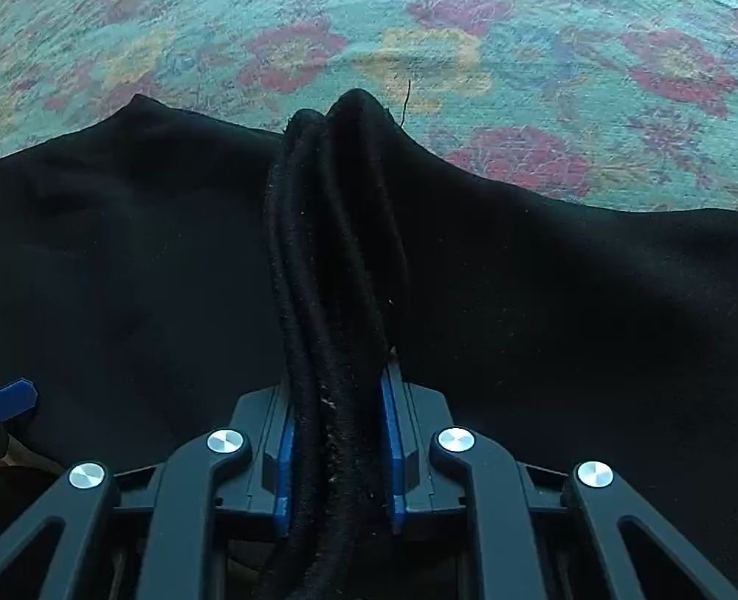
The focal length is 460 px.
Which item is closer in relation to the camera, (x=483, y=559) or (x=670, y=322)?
(x=483, y=559)

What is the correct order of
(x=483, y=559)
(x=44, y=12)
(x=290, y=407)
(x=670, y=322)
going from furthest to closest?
(x=44, y=12) > (x=670, y=322) > (x=290, y=407) > (x=483, y=559)

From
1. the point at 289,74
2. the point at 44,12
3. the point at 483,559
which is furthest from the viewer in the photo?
the point at 44,12

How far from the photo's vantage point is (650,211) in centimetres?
19.4

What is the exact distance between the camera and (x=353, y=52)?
27.7 centimetres

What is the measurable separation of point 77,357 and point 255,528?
0.736 ft

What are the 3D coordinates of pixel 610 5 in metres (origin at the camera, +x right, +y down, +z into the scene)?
(0.179, -0.202, 0.238)

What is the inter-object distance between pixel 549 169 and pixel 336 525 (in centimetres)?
20.3

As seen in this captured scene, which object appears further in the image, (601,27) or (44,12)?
(44,12)

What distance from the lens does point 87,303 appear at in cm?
23.9

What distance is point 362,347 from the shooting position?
0.114m

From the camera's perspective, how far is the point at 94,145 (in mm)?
256

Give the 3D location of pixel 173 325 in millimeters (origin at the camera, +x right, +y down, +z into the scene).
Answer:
(-104, 16, 226)

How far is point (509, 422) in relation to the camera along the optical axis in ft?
0.580

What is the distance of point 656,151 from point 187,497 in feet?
0.847

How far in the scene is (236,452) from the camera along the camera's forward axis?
7.8 centimetres

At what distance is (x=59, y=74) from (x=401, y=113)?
42.2 centimetres

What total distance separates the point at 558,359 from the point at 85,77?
0.485 metres

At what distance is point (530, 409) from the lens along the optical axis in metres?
0.178

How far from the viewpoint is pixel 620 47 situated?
226 mm

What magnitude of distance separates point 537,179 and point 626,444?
0.136 metres

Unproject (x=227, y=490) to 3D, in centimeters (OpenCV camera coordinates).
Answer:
(-2.4, 3.4, 7.3)
